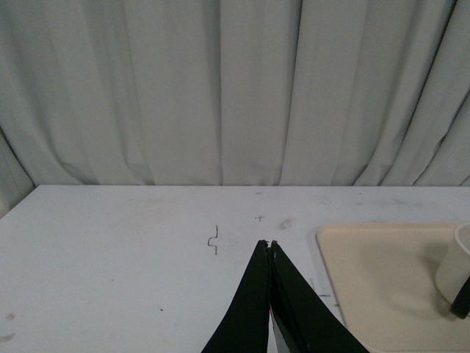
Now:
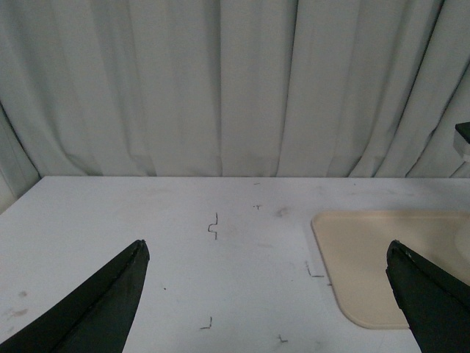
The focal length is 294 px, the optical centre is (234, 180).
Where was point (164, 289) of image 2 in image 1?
[161, 310]
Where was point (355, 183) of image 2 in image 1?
[360, 192]
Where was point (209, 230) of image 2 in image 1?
[209, 244]
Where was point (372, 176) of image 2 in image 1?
[378, 184]
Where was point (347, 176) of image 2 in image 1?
[352, 184]
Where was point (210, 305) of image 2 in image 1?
[209, 328]
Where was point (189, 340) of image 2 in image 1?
out of view
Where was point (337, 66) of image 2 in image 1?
[343, 72]
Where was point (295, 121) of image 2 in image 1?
[299, 129]
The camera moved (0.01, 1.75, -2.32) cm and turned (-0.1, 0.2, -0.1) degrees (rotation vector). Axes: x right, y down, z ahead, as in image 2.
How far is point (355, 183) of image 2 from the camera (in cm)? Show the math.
Same point in image 1: (360, 192)
Lens distortion: small
Without the rotation = (360, 192) rotated by (0.1, -0.2, 0.1) degrees = (359, 192)
Shift in y = 192 − 183 = 9 px, too small to triangulate
Depth by eye ≈ 62.6 cm
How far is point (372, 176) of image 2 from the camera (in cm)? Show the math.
Same point in image 1: (378, 184)
Lens distortion: small
Without the rotation = (378, 184) rotated by (0.1, -0.2, 0.1) degrees = (377, 184)
Shift in y = 184 − 176 = 8 px, too small to triangulate
Depth by eye ≈ 64.5 cm
